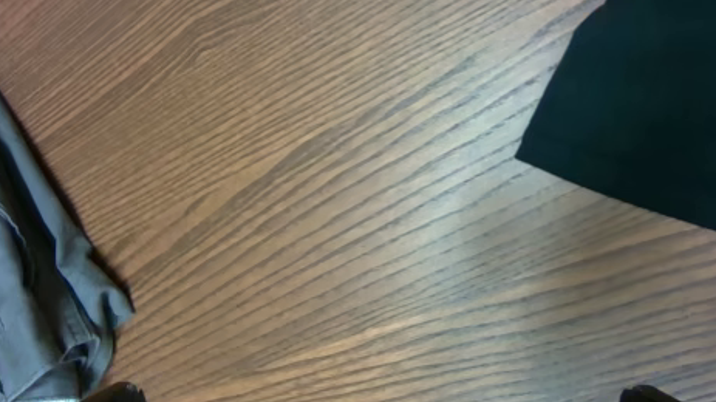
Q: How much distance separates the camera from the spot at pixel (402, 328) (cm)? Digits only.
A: 29.5
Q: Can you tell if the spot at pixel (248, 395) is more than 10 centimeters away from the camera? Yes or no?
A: yes
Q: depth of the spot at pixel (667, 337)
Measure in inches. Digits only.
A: 9.6
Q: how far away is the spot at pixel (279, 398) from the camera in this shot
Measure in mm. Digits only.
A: 329
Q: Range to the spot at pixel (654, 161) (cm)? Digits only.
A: 23.9
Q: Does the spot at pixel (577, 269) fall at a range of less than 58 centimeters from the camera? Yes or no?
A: yes
